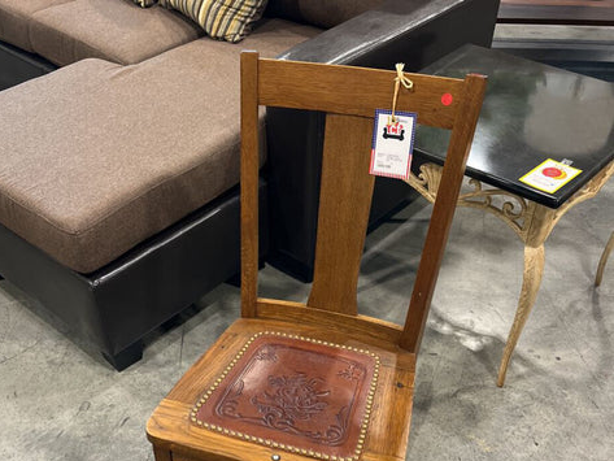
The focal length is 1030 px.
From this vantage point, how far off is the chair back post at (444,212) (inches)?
approximately 76.7 in
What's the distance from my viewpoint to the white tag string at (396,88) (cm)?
approximately 186.4 cm
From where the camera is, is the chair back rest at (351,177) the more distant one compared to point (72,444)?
no
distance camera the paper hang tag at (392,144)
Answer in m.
approximately 1.925 m
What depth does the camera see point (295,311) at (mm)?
approximately 2197 mm
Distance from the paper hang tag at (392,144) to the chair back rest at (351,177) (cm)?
approximately 11.5 cm
